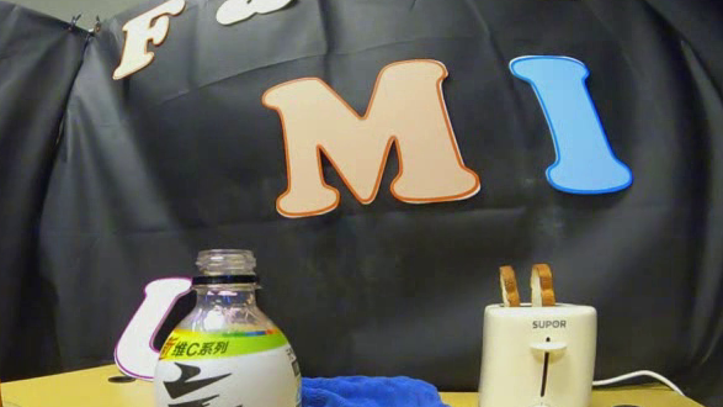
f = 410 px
What's the depth of the point at (x=450, y=280) in this frame, in cm? Leave out the unit.
64.2
What is the depth value of the point at (x=219, y=291), in cm? Leave out the unit.
14.1
quick check: the point at (x=54, y=100) or the point at (x=134, y=352) closer to cam?
point at (x=134, y=352)
Is the point at (x=30, y=191) nearer to the point the photo was taken from than the point at (x=329, y=151)? Reply YES or NO.
NO
How far away does the point at (x=312, y=337) sit from the point where this was shot, in cm? Leave out the unit.
70.8
Next, the distance between the point at (x=312, y=337) and the point at (x=134, y=352). I need it in cm. Leave out the unit.
41.6
Tell me how far it is between the point at (x=219, y=291) and the point at (x=329, y=151). I need it in cm. Leave out the unit.
64.2
